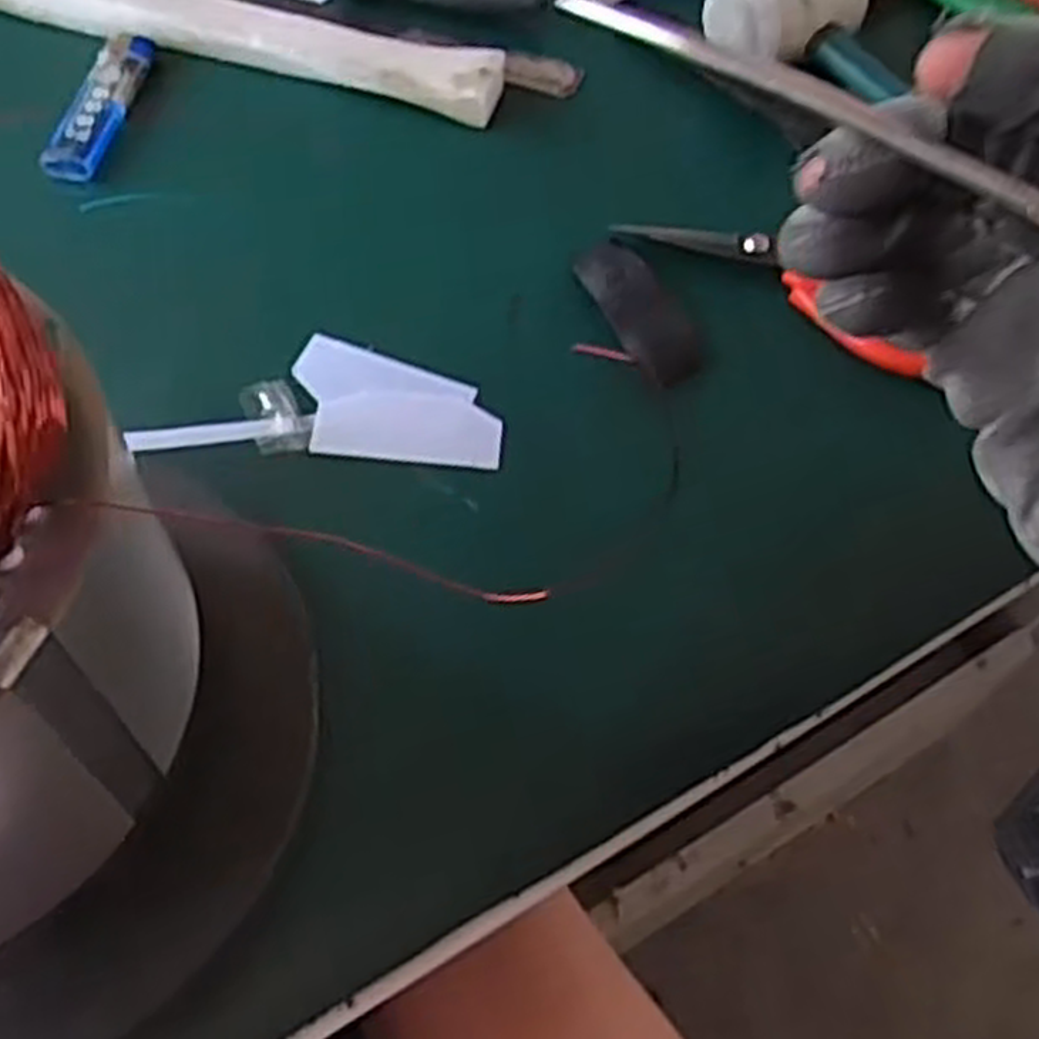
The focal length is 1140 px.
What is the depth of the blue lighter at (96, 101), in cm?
51.1
